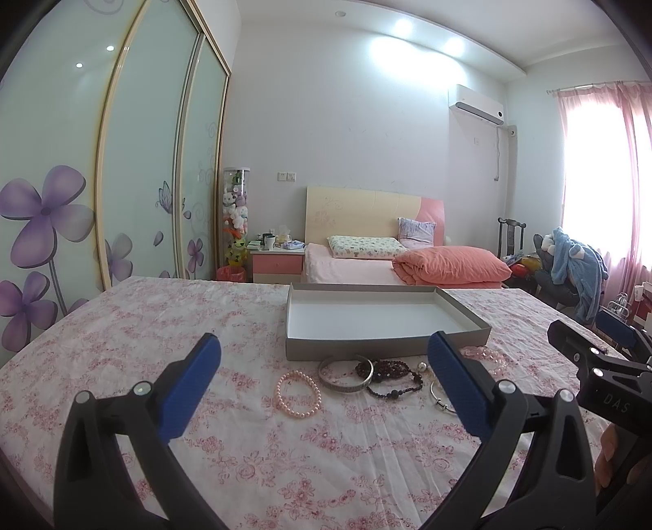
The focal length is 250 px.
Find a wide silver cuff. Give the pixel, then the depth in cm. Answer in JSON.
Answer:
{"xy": [345, 373], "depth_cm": 28.8}

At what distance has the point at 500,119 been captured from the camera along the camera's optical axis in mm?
2131

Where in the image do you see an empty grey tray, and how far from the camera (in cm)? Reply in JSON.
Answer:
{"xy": [383, 350], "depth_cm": 31.2}

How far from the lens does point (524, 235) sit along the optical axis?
2288mm

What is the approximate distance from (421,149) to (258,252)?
1.976 m

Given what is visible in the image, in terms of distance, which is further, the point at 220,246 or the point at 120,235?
the point at 220,246

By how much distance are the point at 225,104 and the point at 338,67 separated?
1.211 meters

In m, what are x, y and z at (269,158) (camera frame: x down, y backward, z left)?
(-1.030, -2.202, 0.532)

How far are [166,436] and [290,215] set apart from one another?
7.876 feet

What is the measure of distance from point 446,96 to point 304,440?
128.04 inches

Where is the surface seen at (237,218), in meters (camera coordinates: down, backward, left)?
(-0.424, -2.103, 0.779)

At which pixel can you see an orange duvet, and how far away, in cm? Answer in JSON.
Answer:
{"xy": [448, 265], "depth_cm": 131.1}

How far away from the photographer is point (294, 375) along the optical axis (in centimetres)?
27.7

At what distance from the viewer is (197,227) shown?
5.918ft

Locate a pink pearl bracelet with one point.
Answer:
(298, 394)

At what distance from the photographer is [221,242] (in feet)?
7.658

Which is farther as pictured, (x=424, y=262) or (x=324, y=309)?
(x=424, y=262)

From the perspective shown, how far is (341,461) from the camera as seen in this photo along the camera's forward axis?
0.543ft

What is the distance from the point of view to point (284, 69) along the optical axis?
1.943m

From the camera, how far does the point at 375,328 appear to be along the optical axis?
398mm
